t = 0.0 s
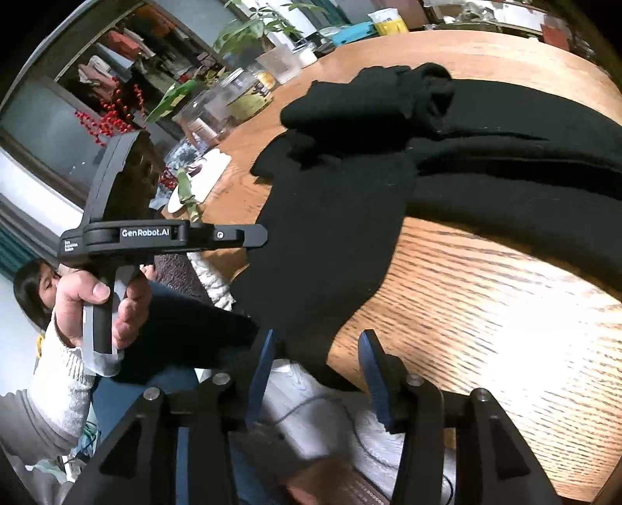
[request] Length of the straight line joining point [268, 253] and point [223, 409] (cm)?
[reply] 14.0 centimetres
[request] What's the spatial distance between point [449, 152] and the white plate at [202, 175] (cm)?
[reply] 40.7 centimetres
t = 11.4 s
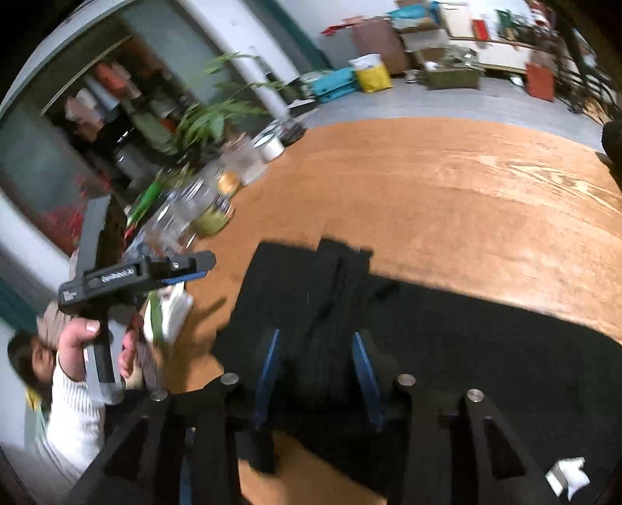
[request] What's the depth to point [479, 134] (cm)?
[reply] 28.0 centimetres
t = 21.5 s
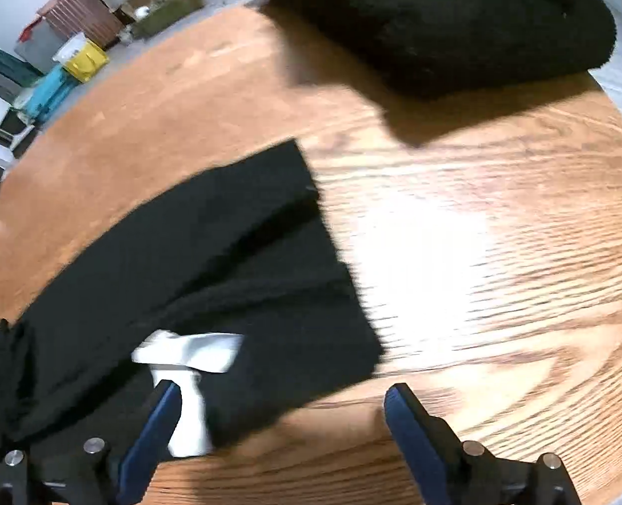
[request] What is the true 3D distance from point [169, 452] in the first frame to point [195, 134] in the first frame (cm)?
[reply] 56.0 centimetres
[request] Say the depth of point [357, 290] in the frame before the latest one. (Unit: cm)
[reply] 23.5 centimetres
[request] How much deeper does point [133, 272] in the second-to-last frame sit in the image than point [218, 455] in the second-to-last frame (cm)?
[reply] 9.5 centimetres
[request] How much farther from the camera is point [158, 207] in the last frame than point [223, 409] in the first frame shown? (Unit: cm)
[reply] 16.4 centimetres
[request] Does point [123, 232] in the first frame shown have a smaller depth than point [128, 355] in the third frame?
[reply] yep
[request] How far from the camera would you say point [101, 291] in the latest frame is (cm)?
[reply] 21.6 centimetres
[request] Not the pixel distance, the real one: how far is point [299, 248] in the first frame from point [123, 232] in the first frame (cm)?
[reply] 12.5 centimetres
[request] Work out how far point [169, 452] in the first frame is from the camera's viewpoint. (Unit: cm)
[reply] 5.1 centimetres
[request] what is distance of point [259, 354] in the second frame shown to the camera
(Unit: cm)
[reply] 10.0 centimetres
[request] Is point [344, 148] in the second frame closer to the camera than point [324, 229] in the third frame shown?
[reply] nope
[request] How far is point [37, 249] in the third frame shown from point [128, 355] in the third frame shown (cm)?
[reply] 26.5 centimetres
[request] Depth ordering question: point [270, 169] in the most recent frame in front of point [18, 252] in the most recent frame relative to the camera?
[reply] yep
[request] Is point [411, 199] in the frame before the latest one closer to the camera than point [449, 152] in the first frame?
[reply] nope
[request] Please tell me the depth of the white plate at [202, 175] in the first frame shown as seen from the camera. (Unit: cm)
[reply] 39.2 centimetres
